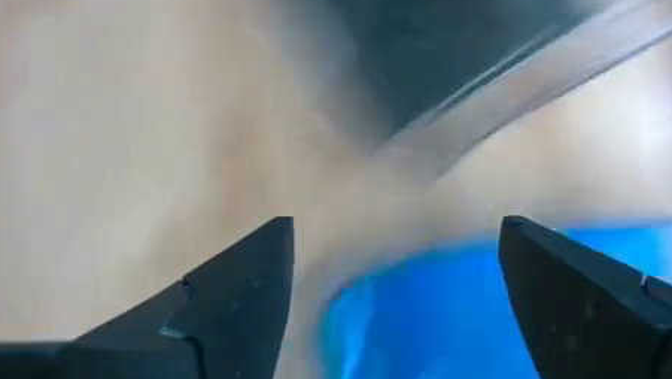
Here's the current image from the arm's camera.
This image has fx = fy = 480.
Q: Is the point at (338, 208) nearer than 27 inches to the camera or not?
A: yes
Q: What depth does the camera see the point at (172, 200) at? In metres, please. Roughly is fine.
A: about 0.26 metres
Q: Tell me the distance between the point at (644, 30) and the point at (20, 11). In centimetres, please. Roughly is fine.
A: about 40 centimetres
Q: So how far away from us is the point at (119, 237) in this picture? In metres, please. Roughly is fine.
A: about 0.26 metres
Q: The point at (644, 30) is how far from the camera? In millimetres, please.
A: about 333 millimetres
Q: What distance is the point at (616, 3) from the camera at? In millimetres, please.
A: about 330 millimetres
